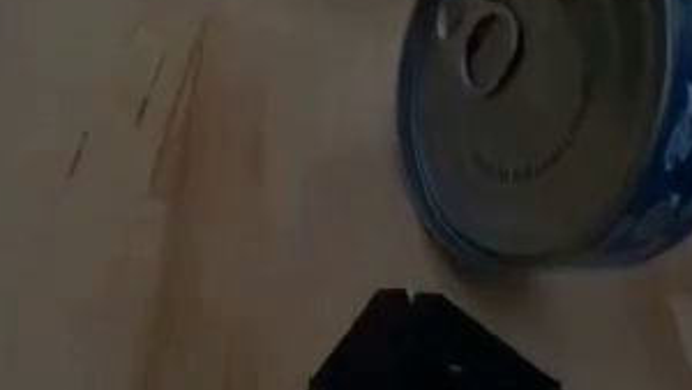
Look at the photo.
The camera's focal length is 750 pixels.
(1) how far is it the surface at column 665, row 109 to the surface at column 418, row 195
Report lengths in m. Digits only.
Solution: 0.065
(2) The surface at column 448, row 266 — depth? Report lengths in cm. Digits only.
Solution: 18.1
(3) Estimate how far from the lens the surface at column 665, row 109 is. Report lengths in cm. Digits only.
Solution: 12.5
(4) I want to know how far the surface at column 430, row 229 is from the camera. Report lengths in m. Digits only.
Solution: 0.179
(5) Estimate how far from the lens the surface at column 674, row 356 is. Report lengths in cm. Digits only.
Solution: 19.2
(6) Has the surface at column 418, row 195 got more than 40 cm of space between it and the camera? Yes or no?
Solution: no
